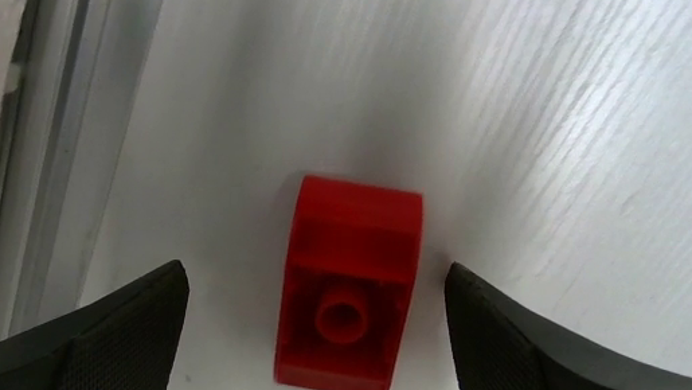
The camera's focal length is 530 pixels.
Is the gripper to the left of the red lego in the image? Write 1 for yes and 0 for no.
1

